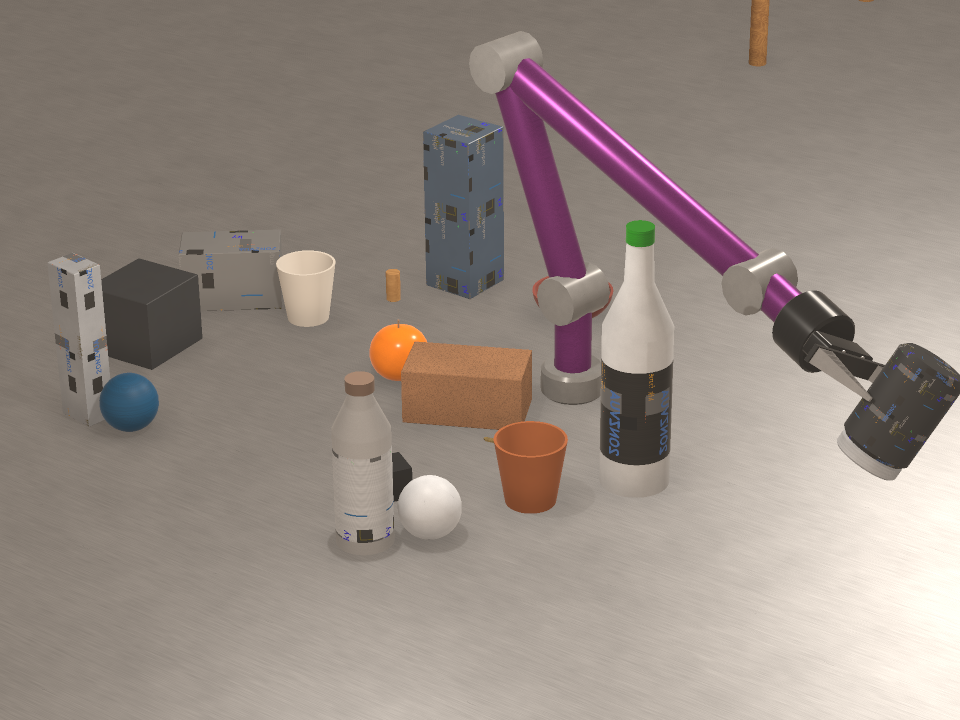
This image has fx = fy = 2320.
[INFO] range the cylinder at (393, 285) to the bottle at (636, 377): 0.57 m
[INFO] distance from camera to the box at (150, 312): 2.73 m
[INFO] true distance the cup at (306, 286) to the box at (150, 312): 0.20 m
[INFO] camera distance point (506, 154) minus the cylinder at (393, 285): 0.44 m
[INFO] sensor-to-point (881, 678) distance: 2.19 m
[INFO] distance camera to the cup at (306, 286): 2.83 m
[INFO] farther from camera (point (137, 207) vs the bottle at (636, 377)): Point (137, 207)
[INFO] camera depth of point (956, 391): 2.32 m
